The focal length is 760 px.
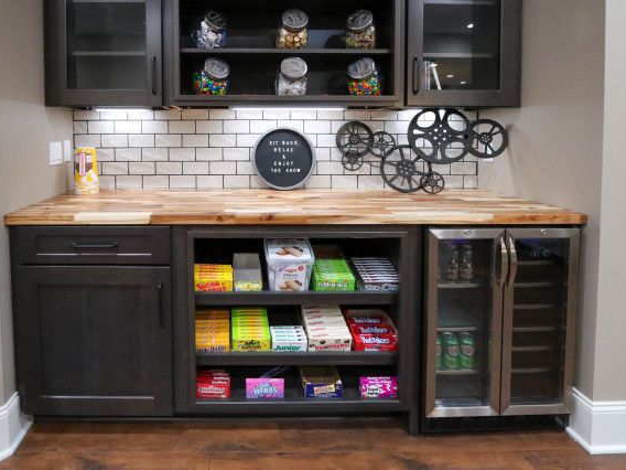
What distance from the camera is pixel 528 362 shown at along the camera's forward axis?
3016 millimetres

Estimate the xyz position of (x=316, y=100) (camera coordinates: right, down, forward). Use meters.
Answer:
(0.02, -0.61, 3.44)

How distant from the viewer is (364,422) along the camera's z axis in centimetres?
315

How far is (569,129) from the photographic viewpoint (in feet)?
9.81

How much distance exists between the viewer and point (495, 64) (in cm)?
349

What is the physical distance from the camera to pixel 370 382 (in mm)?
3051

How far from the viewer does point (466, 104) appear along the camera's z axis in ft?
11.5

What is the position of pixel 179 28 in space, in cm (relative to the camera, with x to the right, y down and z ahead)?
(-59, -91, 337)

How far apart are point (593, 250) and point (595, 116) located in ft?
1.63

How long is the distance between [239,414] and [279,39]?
1.68 metres

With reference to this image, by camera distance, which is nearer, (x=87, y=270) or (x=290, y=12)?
(x=87, y=270)

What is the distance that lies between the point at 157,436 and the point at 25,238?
3.01ft

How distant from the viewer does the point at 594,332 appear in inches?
112

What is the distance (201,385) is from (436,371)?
0.94 m

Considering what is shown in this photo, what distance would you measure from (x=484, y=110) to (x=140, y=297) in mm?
1987

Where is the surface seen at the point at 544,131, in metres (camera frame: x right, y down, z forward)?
(0.98, -0.44, 3.23)

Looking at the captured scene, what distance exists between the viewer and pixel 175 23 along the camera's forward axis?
335 cm

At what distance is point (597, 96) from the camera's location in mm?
2769

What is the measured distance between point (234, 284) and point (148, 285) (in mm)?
337

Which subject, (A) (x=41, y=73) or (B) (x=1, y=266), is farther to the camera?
(A) (x=41, y=73)
